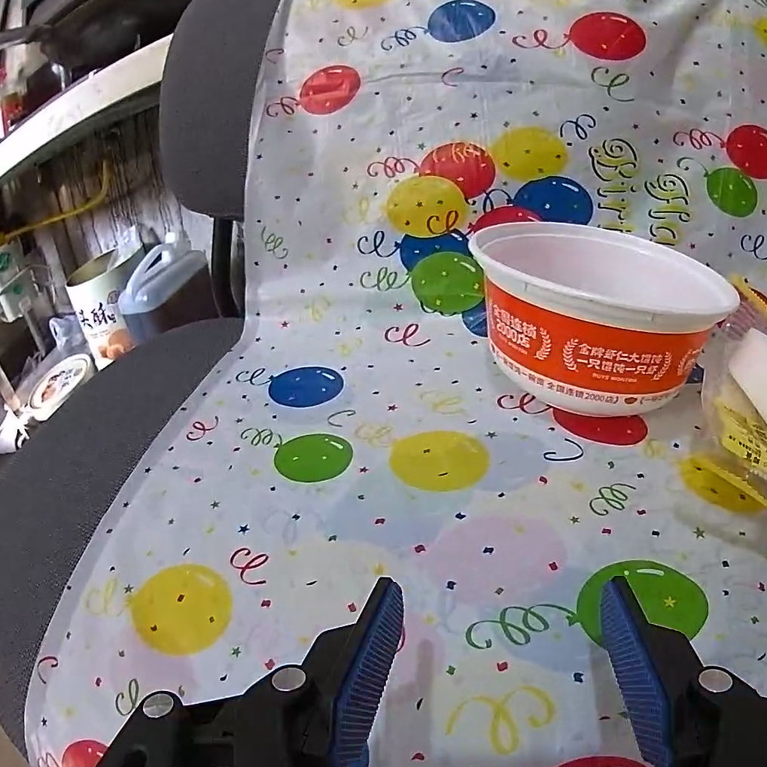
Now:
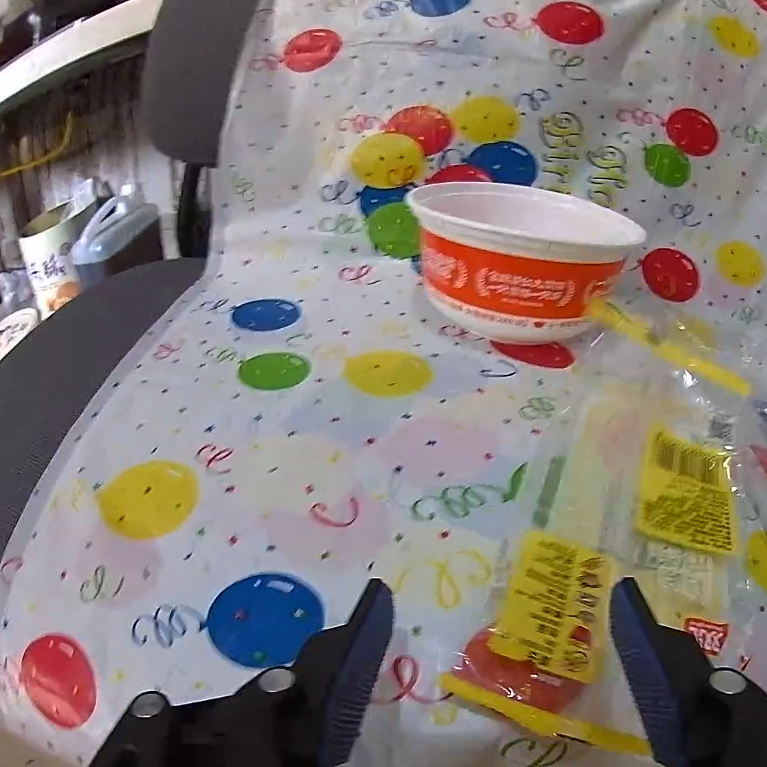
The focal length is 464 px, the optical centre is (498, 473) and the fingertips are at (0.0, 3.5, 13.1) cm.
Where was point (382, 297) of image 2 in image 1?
[432, 362]
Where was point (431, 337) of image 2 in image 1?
[487, 411]
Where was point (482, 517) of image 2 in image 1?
[545, 645]
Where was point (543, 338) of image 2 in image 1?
[619, 410]
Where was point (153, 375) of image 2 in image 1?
[186, 461]
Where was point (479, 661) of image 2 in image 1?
out of view
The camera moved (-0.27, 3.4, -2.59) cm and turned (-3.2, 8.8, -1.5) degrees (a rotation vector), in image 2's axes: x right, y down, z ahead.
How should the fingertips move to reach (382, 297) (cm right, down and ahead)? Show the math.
Match in image 1: (432, 362)
Lens distortion: too large to triangulate
Estimated depth ≈ 29.8 cm
Right of the camera ≈ -8.0 cm
Down from the camera ≈ -12.2 cm
From the fingertips = (right, down, depth) − fingertips = (-8.0, -12.2, 29.8) − (0.0, 3.5, 13.1) = (-8.0, -15.7, 16.7) cm
Between the fingers? no
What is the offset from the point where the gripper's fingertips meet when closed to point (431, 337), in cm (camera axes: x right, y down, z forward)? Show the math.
Match in image 1: (487, 411)
Lens distortion: too large to triangulate
Estimated depth ≈ 26.8 cm
Right of the camera ≈ -4.0 cm
Down from the camera ≈ -8.2 cm
From the fingertips = (right, down, depth) − fingertips = (-4.0, -8.2, 26.8) − (0.0, 3.5, 13.1) = (-4.0, -11.7, 13.7) cm
Between the fingers? no
